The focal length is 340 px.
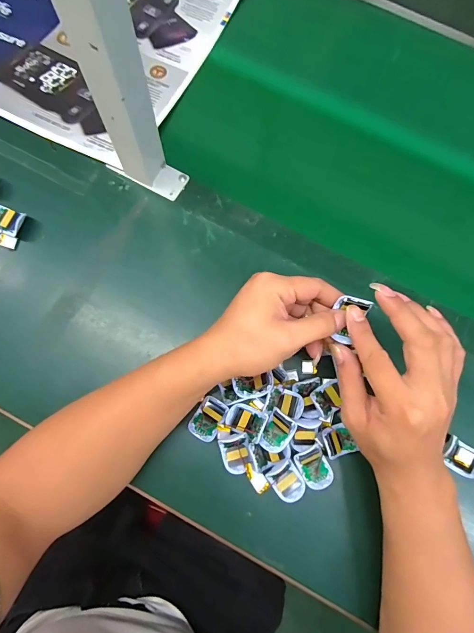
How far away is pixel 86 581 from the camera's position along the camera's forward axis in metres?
0.407

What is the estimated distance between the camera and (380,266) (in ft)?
3.043

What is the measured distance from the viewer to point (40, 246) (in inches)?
15.97

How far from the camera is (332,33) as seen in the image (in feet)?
1.733

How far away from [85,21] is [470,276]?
884 millimetres

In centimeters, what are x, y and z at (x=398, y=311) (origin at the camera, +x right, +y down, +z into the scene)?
(12.8, -0.4, 27.4)

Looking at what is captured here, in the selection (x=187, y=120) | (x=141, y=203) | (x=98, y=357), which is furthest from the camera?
(x=187, y=120)

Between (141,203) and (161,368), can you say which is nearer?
(161,368)

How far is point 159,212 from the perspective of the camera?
414 millimetres

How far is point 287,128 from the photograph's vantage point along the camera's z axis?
602 millimetres

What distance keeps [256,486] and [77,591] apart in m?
0.261

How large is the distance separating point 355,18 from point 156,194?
415 millimetres

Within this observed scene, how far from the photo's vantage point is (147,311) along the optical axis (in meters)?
0.388

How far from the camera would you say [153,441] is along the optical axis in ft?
1.045

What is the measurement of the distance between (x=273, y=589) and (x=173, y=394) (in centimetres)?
37.0

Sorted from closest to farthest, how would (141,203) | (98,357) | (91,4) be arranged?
(91,4)
(98,357)
(141,203)

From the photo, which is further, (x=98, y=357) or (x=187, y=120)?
(x=187, y=120)

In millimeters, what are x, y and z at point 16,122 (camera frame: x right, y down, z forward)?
(-277, -244, 435)

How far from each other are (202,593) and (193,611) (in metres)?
0.020

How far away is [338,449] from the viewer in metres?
0.354

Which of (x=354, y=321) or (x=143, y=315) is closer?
(x=354, y=321)

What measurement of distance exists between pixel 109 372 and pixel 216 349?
15.2cm

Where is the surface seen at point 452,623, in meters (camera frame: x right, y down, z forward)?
(0.176, 0.251, 0.279)
